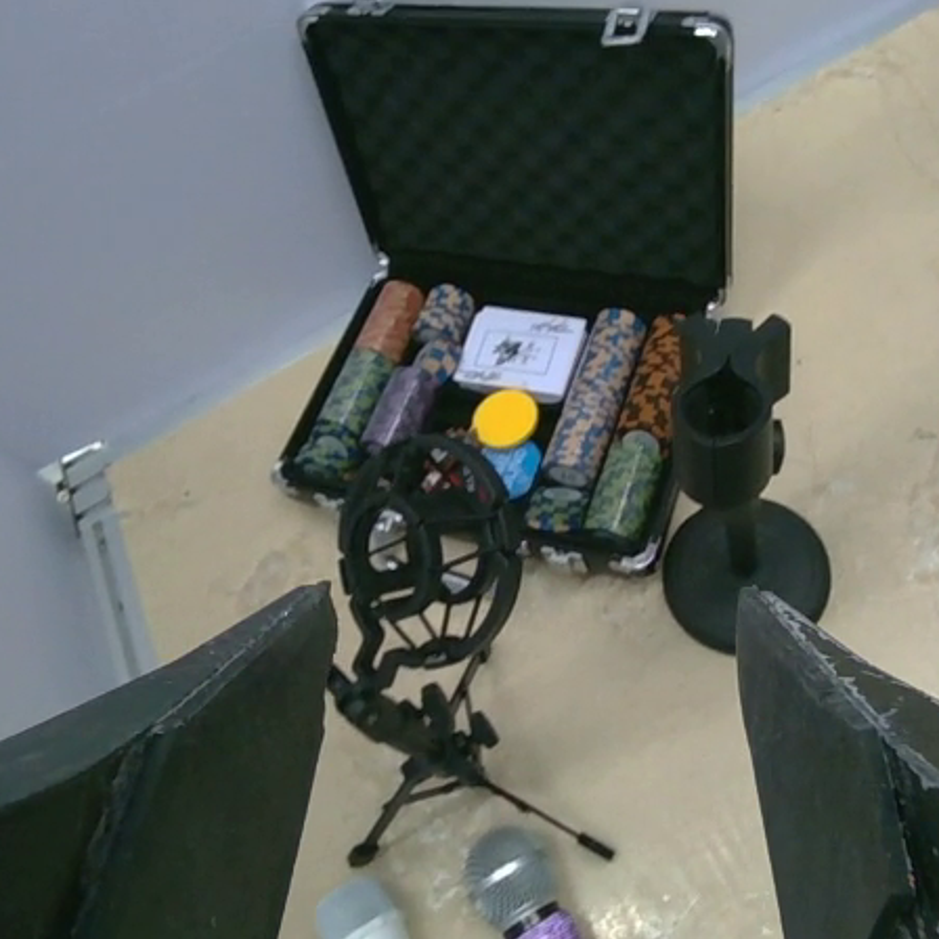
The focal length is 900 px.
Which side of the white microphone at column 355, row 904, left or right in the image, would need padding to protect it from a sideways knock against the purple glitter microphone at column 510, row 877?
right
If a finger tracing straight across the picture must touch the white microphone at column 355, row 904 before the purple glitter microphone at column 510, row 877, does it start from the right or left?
left
